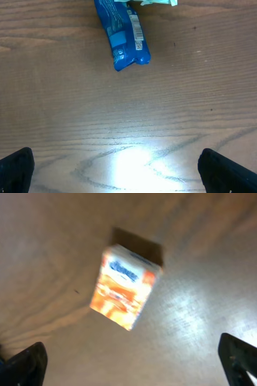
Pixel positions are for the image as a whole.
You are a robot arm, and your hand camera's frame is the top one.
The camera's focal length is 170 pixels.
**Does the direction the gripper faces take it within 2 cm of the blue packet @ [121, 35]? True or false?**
false

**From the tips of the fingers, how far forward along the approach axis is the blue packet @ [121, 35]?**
17.4 cm

